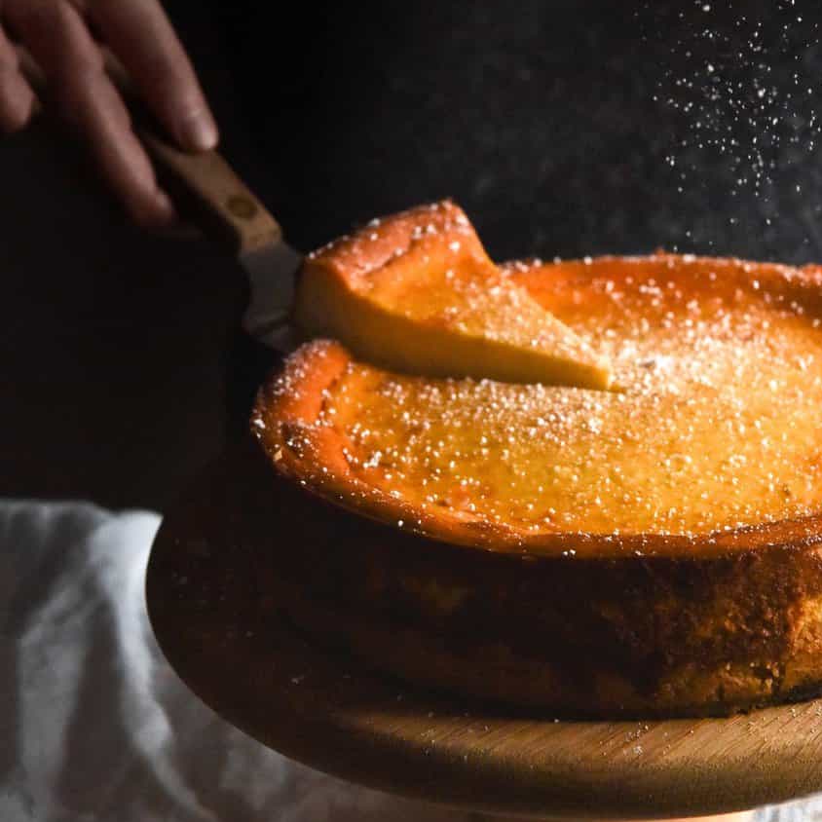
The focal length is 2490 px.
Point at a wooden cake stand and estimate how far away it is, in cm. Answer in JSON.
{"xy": [578, 763], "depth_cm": 69.4}
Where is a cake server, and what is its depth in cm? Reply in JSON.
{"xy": [217, 213], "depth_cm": 87.1}
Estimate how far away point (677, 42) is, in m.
0.981
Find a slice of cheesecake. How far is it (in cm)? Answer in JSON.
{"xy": [437, 306], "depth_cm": 85.2}
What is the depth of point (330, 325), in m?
0.862
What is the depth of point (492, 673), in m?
0.718
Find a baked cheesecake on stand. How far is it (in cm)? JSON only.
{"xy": [618, 541], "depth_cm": 71.1}
